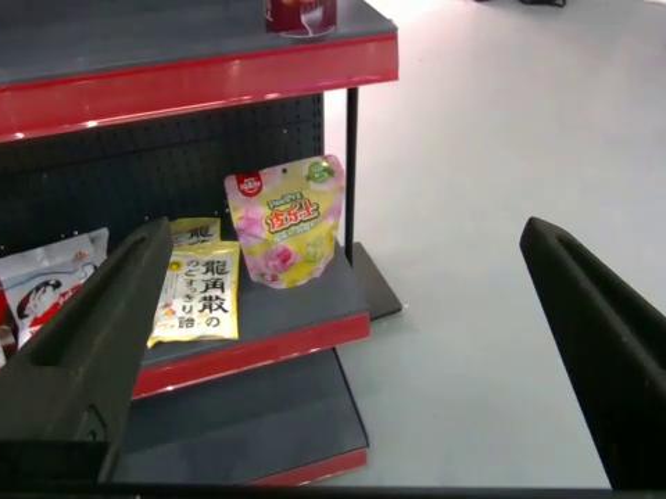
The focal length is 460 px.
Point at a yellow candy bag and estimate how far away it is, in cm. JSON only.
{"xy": [287, 198], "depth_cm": 65.9}
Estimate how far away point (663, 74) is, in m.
2.549
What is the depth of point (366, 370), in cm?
127.3
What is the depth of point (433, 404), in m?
1.211
